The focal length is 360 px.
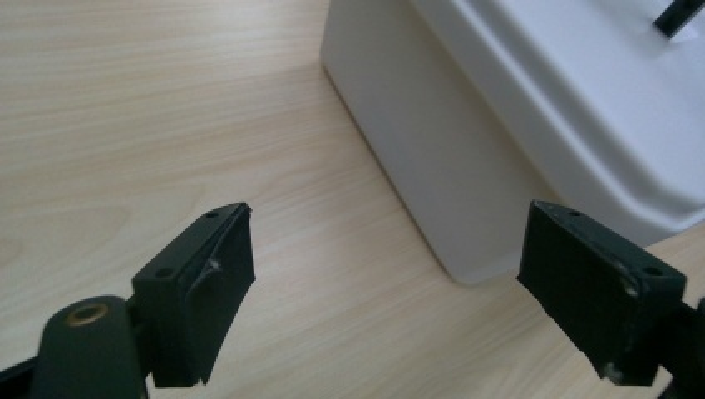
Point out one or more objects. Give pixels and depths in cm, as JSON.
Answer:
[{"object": "box wall", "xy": [433, 158], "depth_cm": 20.9}]

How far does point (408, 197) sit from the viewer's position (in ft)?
0.783

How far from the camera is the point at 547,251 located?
8.6 cm

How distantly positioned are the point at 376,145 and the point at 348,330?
0.408ft

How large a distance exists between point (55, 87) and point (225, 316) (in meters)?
0.223

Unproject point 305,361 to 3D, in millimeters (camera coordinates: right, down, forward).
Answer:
(-24, 85, 187)

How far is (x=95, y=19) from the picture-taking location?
0.798 feet

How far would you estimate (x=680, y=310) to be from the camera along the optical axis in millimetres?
63

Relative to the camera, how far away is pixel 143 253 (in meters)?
0.188

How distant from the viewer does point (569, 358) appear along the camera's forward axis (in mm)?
229

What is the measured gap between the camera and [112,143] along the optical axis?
8.18 inches

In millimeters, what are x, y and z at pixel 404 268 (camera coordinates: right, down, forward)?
(34, 44, 225)

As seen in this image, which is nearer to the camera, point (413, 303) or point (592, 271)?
point (592, 271)

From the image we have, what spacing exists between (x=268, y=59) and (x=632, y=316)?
269mm

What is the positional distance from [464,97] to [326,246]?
0.114 metres

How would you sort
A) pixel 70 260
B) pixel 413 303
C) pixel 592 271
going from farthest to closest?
pixel 413 303 → pixel 70 260 → pixel 592 271

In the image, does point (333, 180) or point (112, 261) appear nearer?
point (112, 261)

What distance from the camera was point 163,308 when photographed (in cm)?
6.3
